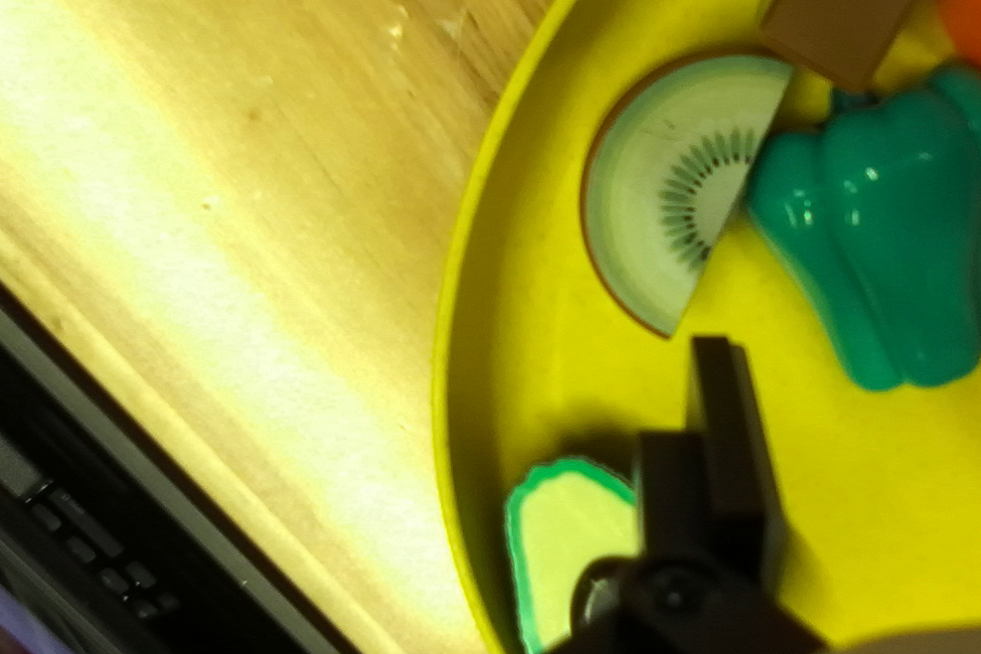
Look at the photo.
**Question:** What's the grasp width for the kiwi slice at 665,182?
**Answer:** Probably around 0.025 metres.

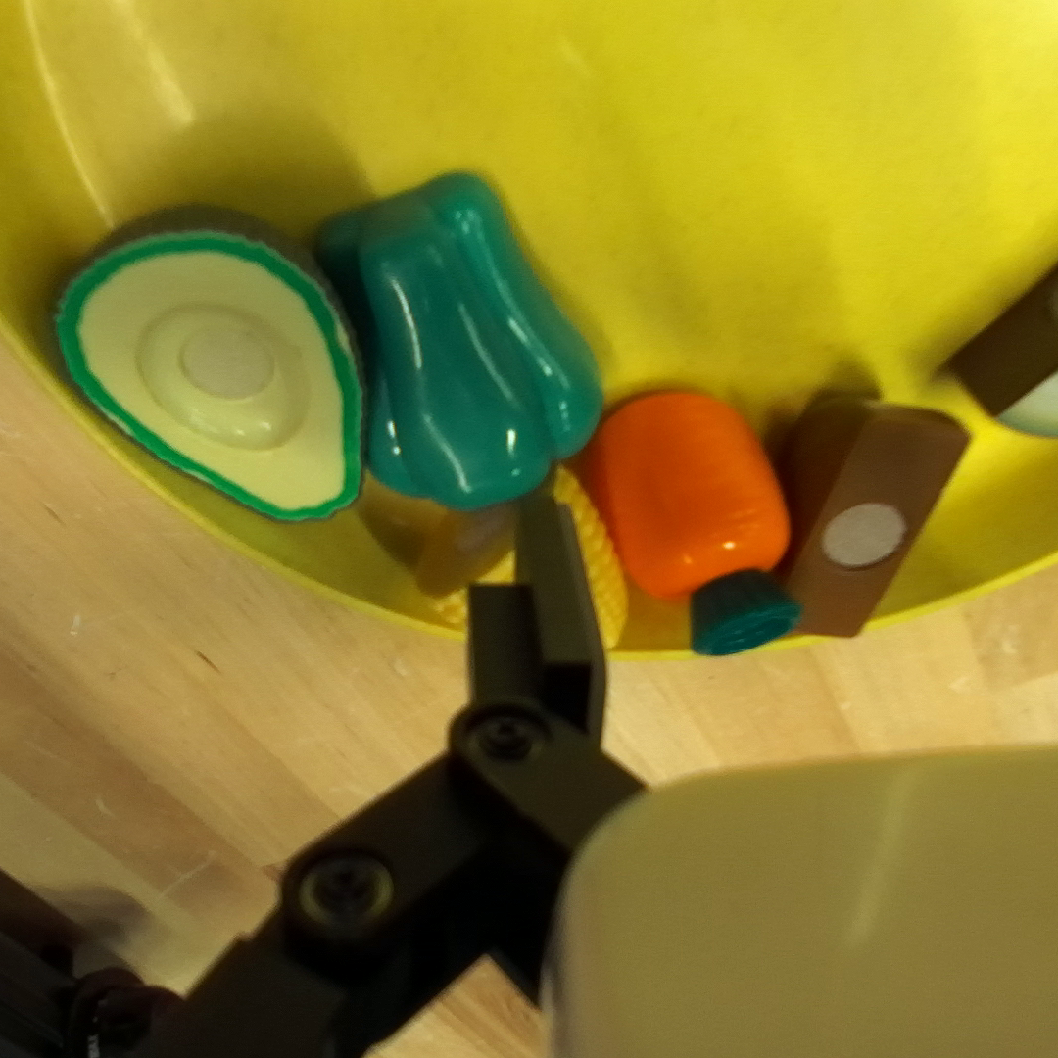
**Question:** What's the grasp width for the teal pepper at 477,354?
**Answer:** Probably around 0.038 metres.

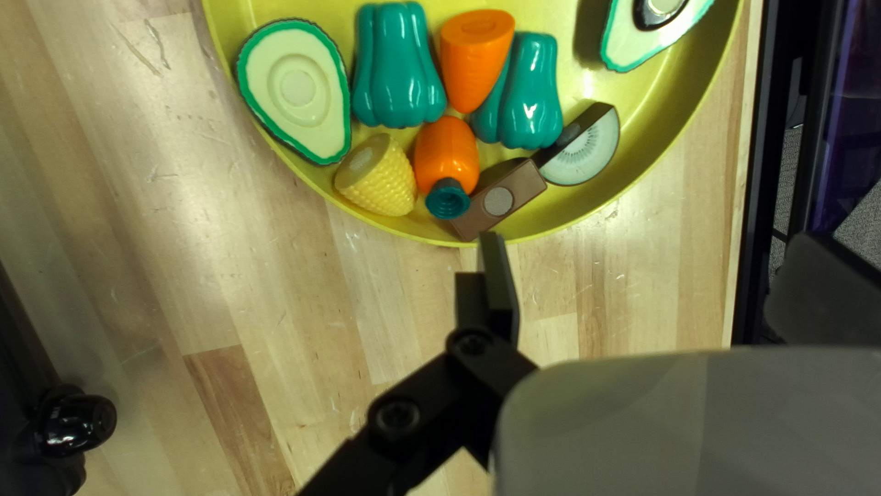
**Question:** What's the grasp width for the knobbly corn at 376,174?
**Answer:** Probably around 0.042 metres.

